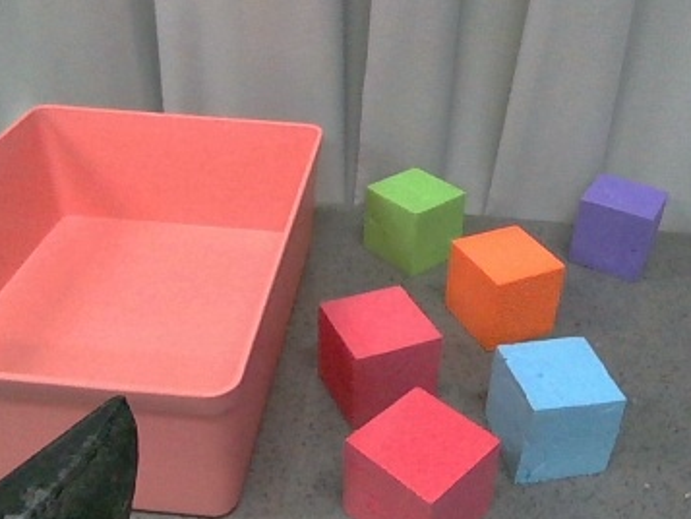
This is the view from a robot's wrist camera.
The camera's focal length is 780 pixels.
What's the range from the camera to pixel (626, 97)? A rough figure will do.
=> ~67 cm
Estimate the real-world distance between pixel (475, 436) and pixel (626, 97). A rough figure will do.
=> ~40 cm
Depth to pixel (62, 111), please. A rough figure will do.
=> ~65 cm
What's nearer the camera in this picture, pixel (649, 417) or pixel (475, 436)?
=> Pixel (475, 436)
Distance of pixel (529, 2) from the lens? A rough figure will do.
=> ~62 cm
From this vantage point, how far off is pixel (47, 78)? A rough figure will do.
=> ~71 cm
